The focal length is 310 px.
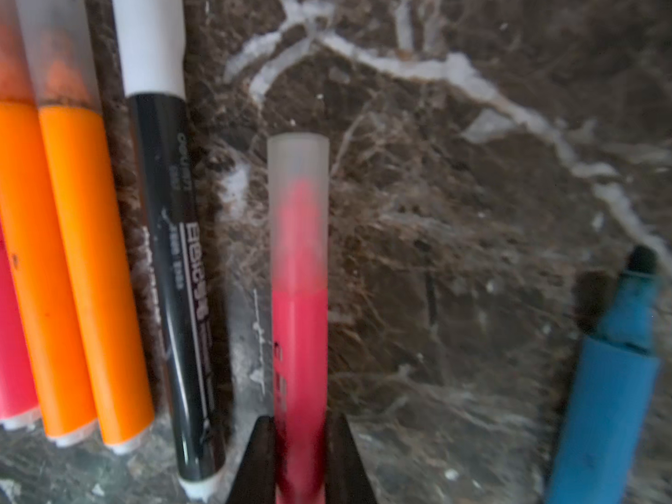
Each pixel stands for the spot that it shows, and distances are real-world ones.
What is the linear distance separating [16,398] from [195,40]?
0.118 metres

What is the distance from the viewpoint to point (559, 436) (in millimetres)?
110

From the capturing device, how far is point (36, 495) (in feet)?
0.350

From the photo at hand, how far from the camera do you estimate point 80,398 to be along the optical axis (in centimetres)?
9.0

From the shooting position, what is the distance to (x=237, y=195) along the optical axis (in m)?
0.093

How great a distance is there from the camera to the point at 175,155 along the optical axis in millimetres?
79

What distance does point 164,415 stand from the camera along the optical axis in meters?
0.104

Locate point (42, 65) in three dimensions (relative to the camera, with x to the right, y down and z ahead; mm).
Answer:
(-79, -47, 74)

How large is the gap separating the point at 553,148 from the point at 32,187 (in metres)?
0.149

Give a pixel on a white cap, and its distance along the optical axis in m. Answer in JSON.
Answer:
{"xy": [149, 32], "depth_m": 0.075}

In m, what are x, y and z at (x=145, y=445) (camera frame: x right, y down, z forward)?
(-0.071, 0.066, 0.106)

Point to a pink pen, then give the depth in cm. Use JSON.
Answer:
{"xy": [299, 325], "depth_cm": 7.9}

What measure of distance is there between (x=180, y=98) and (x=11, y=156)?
0.165ft

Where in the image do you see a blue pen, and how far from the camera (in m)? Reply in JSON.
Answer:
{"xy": [607, 401], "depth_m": 0.096}

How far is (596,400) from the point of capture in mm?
97

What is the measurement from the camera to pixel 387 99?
9.1 centimetres

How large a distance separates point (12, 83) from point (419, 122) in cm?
11.4

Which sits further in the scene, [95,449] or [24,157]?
[95,449]
